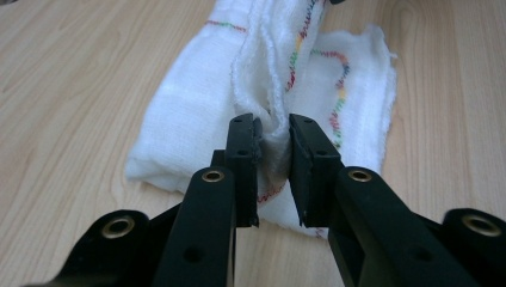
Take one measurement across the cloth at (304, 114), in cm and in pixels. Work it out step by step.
Real size ≈ 13.7 cm
Edges: (169, 72), (384, 139)
Size in the image = √((384 − 169)² + (139 − 72)²) = 225 px
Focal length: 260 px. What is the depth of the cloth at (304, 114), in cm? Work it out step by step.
Distance from the camera = focal length × real size / size in the image = 260 × 13.7 / 225 = 15.8 cm
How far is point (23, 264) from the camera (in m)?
0.143
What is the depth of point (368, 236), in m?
0.055
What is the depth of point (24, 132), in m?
0.187
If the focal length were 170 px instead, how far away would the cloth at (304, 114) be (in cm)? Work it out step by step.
Distance from the camera = focal length × real size / size in the image = 170 × 13.7 / 225 = 10.4 cm
